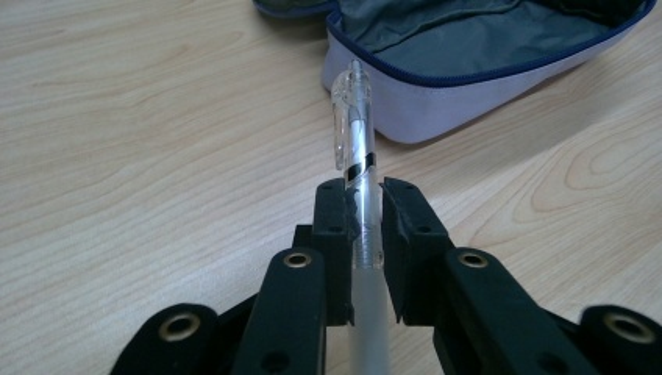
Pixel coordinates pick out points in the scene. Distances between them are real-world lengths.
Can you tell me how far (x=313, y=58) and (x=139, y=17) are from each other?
5.76 inches

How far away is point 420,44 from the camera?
0.245 meters

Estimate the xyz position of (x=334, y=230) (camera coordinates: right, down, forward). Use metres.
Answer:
(0.001, 0.010, 0.079)

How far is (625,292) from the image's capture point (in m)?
0.157

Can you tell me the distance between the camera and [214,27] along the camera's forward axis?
0.264m

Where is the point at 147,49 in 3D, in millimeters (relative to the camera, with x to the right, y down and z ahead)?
(-133, -100, 245)

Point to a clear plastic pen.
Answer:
[352,124]

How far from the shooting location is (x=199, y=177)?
183mm

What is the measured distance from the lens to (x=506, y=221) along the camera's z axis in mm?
176

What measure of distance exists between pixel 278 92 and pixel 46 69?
0.159 metres

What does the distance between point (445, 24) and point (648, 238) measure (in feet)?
0.628

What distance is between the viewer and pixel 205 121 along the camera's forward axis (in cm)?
20.6

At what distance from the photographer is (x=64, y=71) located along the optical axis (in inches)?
8.91

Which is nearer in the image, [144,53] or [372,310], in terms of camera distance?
[372,310]

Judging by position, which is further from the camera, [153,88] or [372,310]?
[153,88]

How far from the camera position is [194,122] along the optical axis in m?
0.204

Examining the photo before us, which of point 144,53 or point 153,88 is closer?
point 153,88

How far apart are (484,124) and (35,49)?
1.032ft
